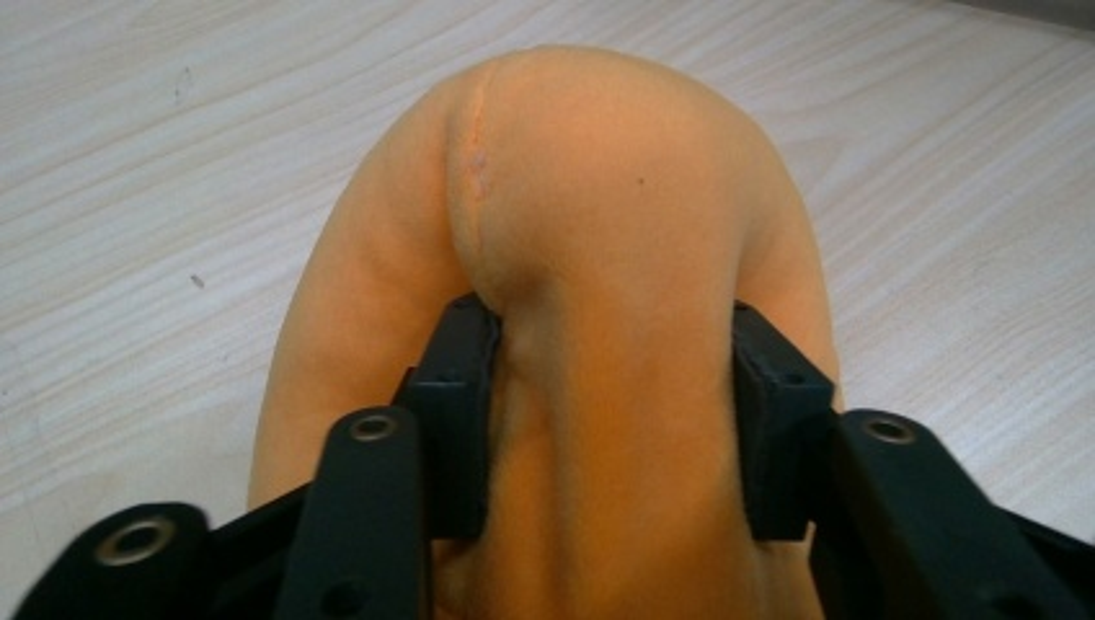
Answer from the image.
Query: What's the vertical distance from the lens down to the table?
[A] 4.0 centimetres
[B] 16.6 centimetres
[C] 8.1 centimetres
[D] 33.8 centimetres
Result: B
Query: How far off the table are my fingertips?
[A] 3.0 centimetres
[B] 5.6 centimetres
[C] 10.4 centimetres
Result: B
